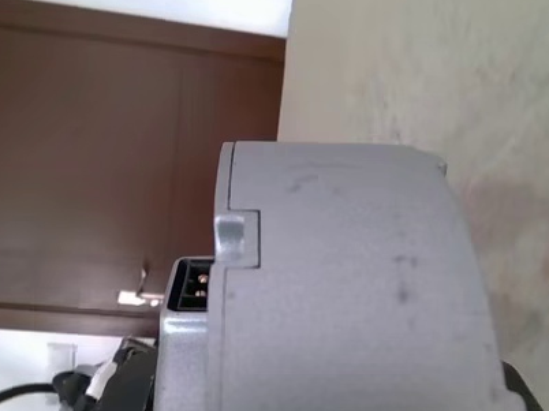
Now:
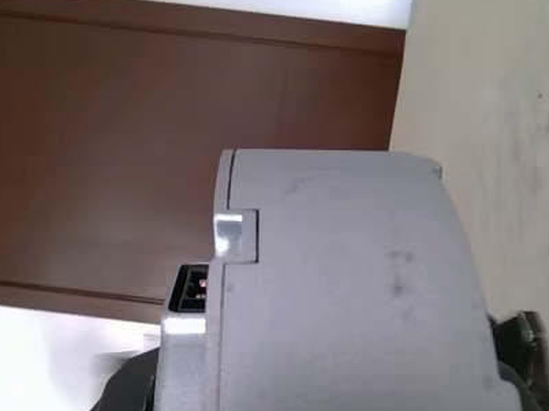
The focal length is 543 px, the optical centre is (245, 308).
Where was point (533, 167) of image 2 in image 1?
hidden
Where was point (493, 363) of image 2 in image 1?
on the gripper
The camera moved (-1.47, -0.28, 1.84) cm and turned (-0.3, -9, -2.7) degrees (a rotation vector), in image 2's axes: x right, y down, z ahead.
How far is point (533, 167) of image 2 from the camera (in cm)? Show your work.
Same point in image 1: hidden, so can't triangulate
Depth by eye ≈ 28.7 cm
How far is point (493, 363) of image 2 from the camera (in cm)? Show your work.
Same point in image 1: it moves with the camera, so can't triangulate
Depth by eye ≈ 6.1 cm
